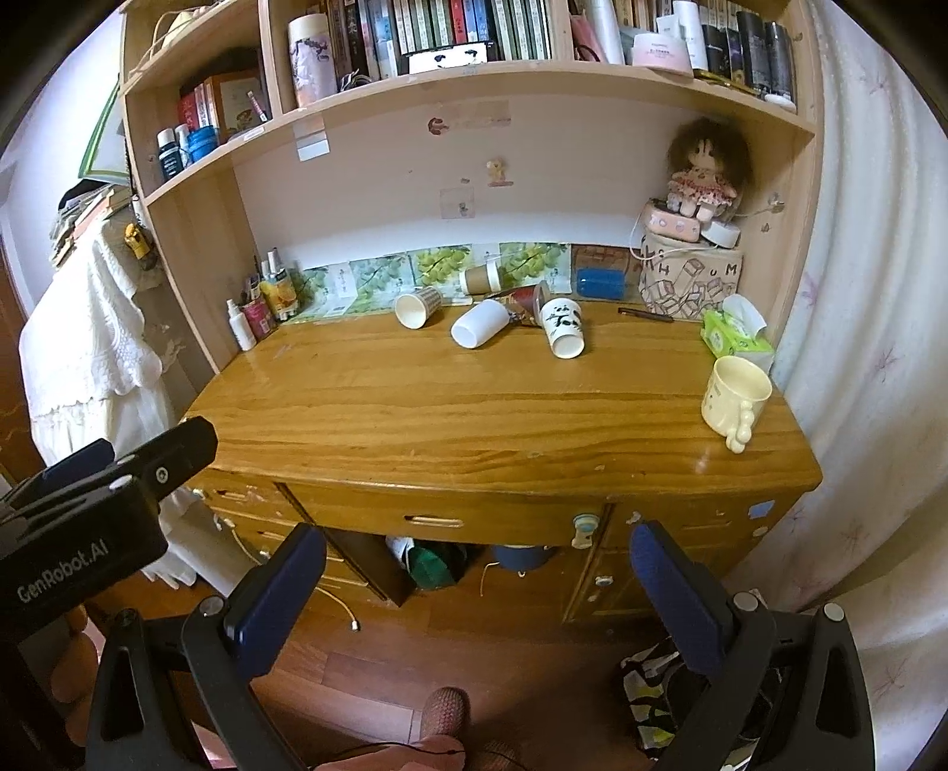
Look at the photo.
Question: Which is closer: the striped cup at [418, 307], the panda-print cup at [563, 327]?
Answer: Pretty sure it's the panda-print cup.

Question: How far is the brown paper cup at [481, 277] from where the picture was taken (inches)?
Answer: Estimated at 28.2 inches.

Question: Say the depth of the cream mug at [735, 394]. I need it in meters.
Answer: It's about 0.366 meters away.

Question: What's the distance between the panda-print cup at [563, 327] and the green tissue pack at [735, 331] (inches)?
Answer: Somewhere around 11.6 inches.

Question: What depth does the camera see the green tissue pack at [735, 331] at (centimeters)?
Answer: Looks like 48.0 centimeters.

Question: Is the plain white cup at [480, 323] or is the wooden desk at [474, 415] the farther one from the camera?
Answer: The plain white cup is farther.

